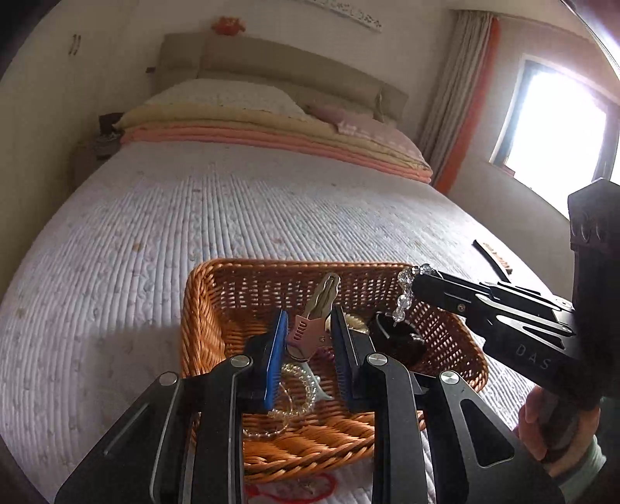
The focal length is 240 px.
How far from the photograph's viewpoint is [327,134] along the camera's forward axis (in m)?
0.994

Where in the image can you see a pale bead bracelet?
(267, 430)

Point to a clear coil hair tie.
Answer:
(298, 388)

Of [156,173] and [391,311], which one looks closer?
[391,311]

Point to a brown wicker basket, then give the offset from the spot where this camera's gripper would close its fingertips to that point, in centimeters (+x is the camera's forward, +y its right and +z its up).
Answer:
(202, 322), offset (3.1, -8.1, -1.5)

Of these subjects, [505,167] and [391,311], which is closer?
[391,311]

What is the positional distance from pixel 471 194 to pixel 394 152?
3.242ft

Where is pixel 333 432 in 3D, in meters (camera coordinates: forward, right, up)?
(0.130, 0.015, -0.120)

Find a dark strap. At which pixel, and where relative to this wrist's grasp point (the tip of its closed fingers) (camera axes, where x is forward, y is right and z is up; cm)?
(492, 260), offset (49.0, 60.1, 2.2)

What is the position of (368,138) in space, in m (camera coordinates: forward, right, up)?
(1.093, 0.295, 0.602)

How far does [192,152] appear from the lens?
25.58 inches

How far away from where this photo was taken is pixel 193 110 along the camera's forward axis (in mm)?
718

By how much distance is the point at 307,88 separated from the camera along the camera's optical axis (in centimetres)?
128.1

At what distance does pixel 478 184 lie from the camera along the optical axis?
1.560 meters

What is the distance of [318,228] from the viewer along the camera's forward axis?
445mm

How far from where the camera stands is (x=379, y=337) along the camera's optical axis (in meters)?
0.216

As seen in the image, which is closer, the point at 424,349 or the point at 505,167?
the point at 424,349

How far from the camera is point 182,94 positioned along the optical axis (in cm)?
69.5

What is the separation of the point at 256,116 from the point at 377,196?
58.6 cm

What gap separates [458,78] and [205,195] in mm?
2308

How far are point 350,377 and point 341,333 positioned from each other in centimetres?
2.5

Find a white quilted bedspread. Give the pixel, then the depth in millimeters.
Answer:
[194,217], 363 millimeters
